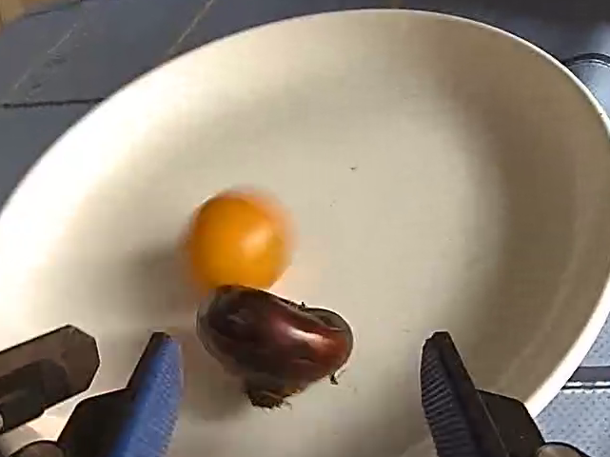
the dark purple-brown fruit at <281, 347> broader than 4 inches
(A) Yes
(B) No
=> B
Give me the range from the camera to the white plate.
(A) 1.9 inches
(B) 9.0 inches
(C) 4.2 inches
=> B
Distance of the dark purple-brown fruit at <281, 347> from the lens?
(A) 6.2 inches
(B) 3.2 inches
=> A
